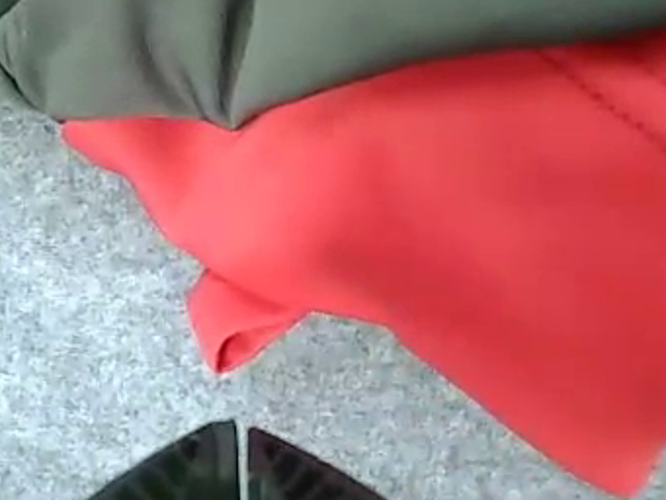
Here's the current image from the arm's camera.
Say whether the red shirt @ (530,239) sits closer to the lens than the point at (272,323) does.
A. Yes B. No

A

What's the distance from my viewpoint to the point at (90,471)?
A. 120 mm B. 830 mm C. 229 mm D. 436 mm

C

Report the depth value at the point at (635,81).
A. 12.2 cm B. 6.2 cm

A

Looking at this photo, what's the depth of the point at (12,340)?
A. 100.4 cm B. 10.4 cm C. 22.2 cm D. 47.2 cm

C

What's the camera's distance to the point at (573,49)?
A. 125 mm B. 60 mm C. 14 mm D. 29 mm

A

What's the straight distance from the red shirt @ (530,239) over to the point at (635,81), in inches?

1.0 in.

